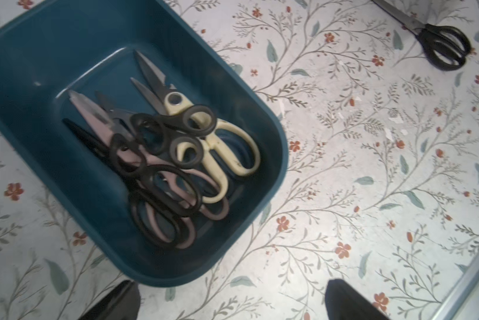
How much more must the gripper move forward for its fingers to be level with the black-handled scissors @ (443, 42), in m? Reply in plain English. The black-handled scissors @ (443, 42) are 0.273m ahead.
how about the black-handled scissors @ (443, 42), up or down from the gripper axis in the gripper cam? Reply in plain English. Up.
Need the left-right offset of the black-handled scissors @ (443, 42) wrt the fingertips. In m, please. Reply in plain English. Should be 0.308m to the right.
